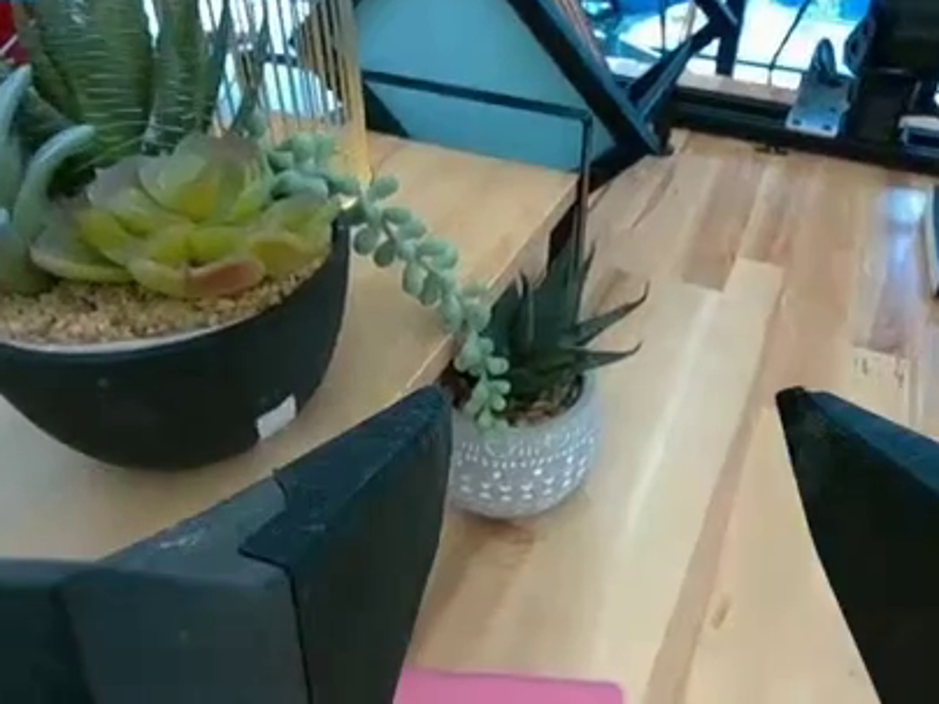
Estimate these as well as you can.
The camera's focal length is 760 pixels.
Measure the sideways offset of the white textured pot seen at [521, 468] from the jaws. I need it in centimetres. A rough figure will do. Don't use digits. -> left: three centimetres
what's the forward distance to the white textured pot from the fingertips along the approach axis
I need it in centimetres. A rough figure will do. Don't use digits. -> twenty-two centimetres
